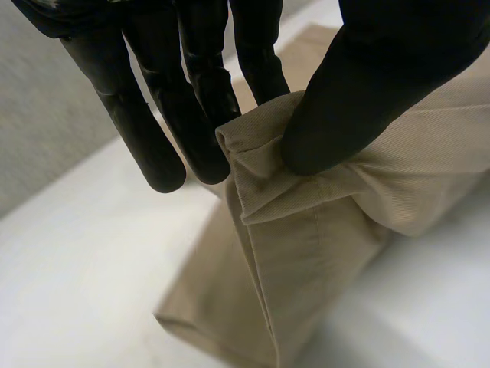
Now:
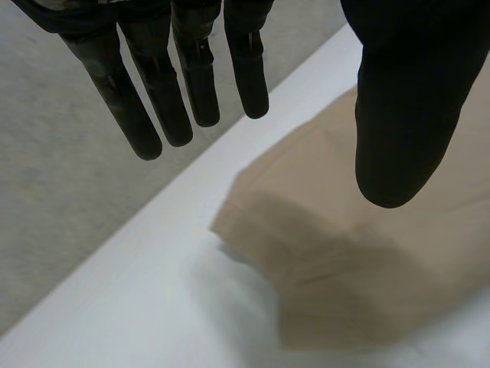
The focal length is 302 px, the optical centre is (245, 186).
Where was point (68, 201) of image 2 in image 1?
[42, 131]
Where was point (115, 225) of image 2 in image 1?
[81, 157]
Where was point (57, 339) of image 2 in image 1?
[28, 233]
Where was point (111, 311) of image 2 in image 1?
[70, 216]
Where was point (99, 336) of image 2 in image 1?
[60, 231]
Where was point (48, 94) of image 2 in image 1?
[27, 37]
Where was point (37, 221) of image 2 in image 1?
[14, 145]
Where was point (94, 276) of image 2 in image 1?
[60, 193]
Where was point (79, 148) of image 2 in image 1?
[53, 88]
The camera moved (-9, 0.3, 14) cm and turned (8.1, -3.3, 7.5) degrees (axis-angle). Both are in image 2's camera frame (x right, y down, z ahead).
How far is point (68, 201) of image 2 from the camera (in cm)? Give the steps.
Match in image 1: (42, 131)
Lens distortion: small
Without the rotation = (42, 131) rotated by (-8.1, 3.3, -7.5) degrees = (66, 200)
Shift in x = 66 − 68 = -2 px, too small to triangulate
Depth ≈ 52.5 cm
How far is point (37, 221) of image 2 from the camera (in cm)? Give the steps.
Match in image 1: (14, 145)
Lens distortion: small
Without the rotation = (14, 145) rotated by (-8.1, 3.3, -7.5) degrees = (40, 217)
Shift in y = 217 − 221 = -4 px, too small to triangulate
Depth ≈ 50.6 cm
